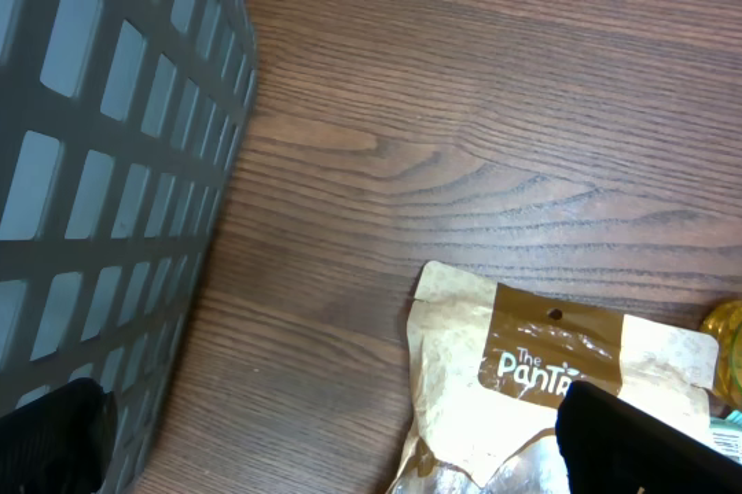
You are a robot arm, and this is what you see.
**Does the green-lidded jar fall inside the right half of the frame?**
yes

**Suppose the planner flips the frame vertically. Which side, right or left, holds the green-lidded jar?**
right

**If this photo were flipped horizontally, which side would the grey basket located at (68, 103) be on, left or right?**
right

